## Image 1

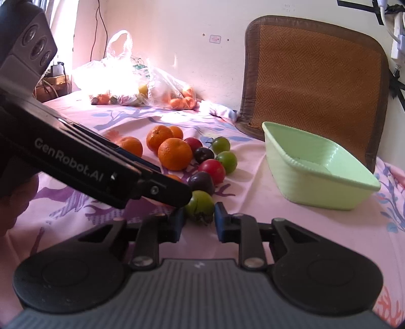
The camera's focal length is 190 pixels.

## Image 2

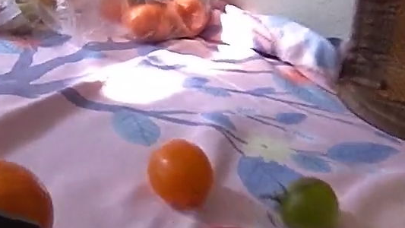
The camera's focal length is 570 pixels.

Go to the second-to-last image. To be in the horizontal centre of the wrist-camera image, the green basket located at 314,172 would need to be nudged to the left.
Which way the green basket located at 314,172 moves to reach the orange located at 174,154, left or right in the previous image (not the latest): left.
